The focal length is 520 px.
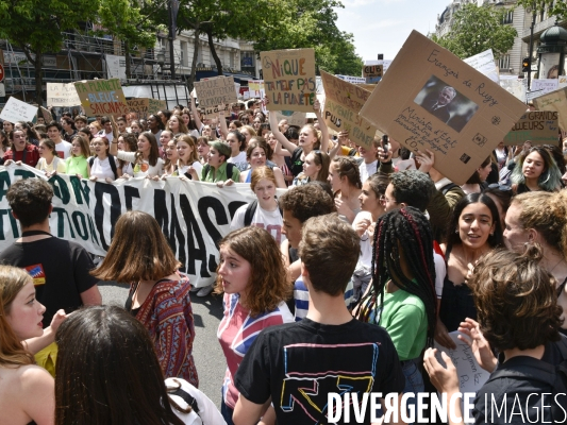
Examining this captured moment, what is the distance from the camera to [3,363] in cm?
189

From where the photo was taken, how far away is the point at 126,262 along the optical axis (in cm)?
285

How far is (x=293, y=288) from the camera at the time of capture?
2.95m

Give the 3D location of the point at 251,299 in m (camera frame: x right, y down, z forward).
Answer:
(-0.16, 0.43, 2.56)

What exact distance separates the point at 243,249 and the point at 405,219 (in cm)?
81

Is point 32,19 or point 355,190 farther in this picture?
point 32,19

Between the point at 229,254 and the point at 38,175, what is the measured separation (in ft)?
17.0

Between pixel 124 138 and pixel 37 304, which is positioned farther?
pixel 124 138

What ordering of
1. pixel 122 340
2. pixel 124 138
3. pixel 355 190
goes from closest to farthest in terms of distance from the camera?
pixel 122 340 → pixel 355 190 → pixel 124 138

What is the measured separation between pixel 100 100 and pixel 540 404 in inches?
390

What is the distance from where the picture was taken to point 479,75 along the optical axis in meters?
3.91

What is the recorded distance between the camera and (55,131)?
8.89 metres

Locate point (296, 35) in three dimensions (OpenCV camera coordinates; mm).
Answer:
(1008, -13993, 41154)

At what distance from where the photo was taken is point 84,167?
759 cm

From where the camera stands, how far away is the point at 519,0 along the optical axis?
30.2 m

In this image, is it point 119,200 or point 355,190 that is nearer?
point 355,190

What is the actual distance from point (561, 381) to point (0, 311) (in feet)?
6.71

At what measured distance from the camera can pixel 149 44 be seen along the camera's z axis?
28.9 m

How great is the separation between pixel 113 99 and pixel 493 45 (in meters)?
63.6

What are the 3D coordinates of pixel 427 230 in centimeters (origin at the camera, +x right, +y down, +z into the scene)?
(70, 9, 252)

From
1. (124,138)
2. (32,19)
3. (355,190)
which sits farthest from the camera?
(32,19)

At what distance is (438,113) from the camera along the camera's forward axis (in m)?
4.17

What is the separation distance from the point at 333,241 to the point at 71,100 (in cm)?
1426
